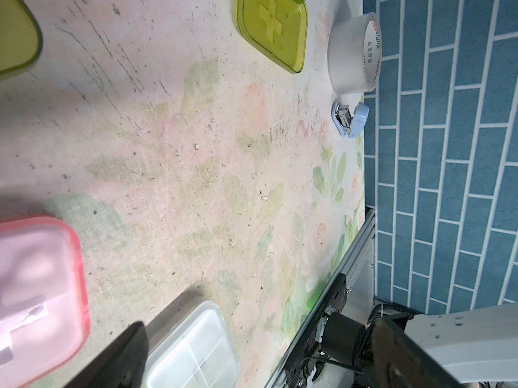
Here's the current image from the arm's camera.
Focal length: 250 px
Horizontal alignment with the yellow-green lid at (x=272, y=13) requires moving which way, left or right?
right

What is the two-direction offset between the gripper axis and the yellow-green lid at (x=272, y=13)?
right 1.1 centimeters, up 11.8 centimeters

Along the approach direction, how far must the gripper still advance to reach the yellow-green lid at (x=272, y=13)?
around 21.3 centimeters

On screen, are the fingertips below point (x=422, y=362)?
no

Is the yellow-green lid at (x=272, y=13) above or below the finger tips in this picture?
above

